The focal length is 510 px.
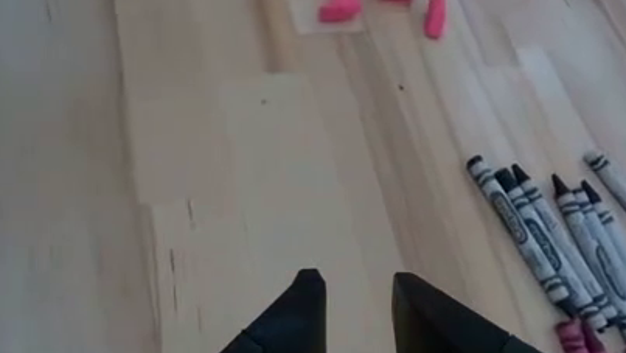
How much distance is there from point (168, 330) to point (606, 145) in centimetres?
26.3

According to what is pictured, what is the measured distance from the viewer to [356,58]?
0.29 m

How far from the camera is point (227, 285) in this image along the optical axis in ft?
0.69

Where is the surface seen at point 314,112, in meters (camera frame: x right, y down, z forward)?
(0.001, -0.032, 0.263)

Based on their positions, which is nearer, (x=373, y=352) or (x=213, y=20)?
(x=373, y=352)

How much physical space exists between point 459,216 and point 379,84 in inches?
3.31

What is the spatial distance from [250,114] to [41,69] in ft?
0.33

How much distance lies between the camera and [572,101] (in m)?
0.31

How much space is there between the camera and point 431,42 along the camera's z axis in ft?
1.00

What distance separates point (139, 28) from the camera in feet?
0.86

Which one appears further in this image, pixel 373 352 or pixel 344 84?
pixel 344 84

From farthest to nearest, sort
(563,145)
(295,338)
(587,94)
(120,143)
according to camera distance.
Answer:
(587,94)
(563,145)
(120,143)
(295,338)

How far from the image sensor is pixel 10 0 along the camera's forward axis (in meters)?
0.25

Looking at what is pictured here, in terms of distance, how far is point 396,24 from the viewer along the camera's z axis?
30.6 cm

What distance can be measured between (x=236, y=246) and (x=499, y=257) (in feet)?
0.42

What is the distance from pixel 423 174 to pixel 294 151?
0.07 m

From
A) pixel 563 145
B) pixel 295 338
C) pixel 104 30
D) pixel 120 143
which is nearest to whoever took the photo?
pixel 295 338

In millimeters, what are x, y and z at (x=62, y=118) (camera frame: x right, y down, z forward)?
(-113, -26, 230)

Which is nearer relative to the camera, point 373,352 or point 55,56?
point 373,352

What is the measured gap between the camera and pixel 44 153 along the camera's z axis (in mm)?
221

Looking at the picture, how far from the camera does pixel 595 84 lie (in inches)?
12.64

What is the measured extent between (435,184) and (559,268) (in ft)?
0.24

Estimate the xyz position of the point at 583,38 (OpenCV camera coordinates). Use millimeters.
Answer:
(180, -92, 340)
